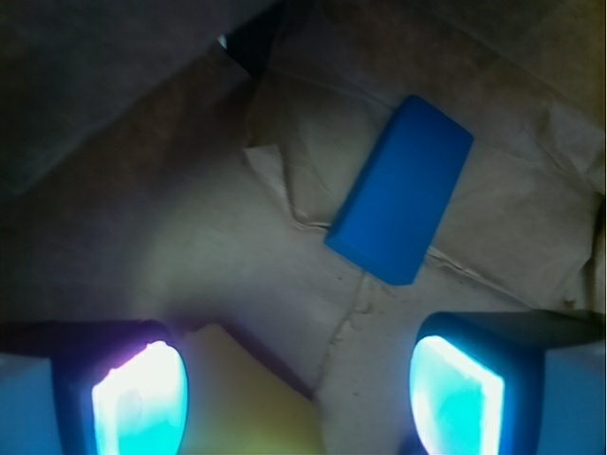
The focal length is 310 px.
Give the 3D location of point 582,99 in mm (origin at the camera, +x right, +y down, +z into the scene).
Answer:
(104, -47, 98)

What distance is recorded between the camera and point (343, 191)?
0.390 feet

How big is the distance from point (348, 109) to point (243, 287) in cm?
7.9

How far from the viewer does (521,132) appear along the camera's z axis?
4.68 inches

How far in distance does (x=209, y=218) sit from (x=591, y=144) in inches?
5.77

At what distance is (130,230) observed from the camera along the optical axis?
10.2 cm

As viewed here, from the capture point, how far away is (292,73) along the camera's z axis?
117mm

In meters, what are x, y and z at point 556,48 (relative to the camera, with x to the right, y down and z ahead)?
(0.086, -0.059, 0.089)

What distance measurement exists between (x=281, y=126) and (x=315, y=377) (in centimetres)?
9.4

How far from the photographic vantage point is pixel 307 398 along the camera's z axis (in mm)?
111

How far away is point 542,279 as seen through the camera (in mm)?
111

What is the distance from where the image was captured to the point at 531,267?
111 millimetres

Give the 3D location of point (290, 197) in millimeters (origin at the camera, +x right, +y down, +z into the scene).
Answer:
(1, -12, 116)

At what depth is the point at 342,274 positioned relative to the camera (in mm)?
119

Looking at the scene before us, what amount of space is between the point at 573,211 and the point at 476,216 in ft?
0.143

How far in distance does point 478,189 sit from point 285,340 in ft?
0.319

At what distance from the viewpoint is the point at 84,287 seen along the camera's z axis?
0.313 ft

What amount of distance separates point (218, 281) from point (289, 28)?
94 millimetres
